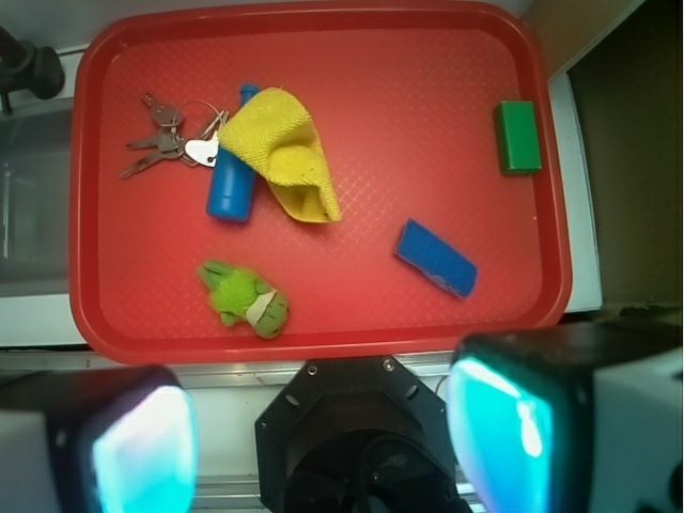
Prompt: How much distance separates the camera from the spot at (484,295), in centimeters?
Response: 29.3 centimeters

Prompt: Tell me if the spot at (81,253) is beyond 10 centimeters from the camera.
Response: yes

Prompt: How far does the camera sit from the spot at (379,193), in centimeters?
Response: 29.7 centimeters

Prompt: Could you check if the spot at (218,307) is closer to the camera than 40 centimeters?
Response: yes

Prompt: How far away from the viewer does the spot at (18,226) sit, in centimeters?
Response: 29.0 centimeters

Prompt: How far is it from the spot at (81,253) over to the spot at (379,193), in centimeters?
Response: 24.7 centimeters

